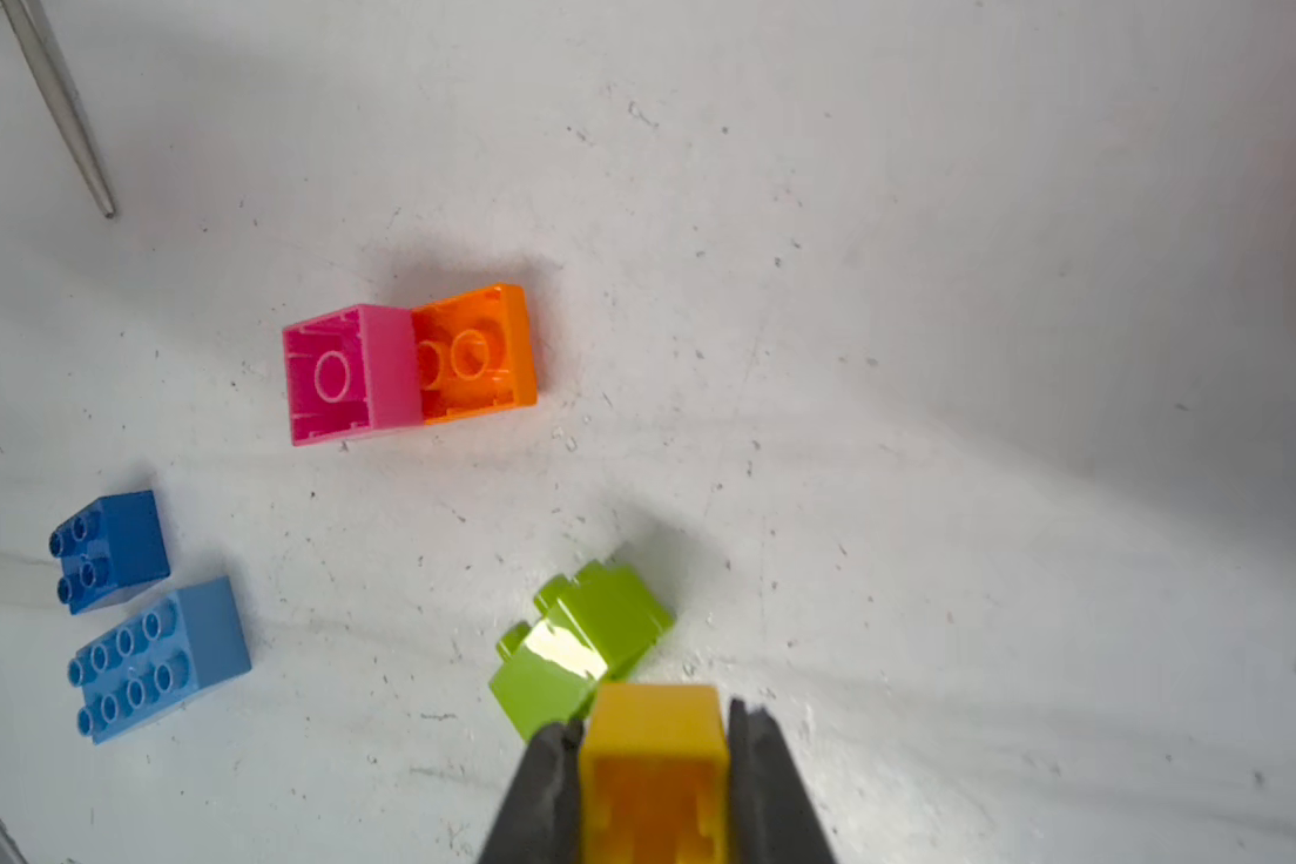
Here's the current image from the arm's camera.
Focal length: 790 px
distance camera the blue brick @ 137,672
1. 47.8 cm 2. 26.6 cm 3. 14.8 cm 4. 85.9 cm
2
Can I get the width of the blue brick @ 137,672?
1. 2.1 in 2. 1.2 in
2
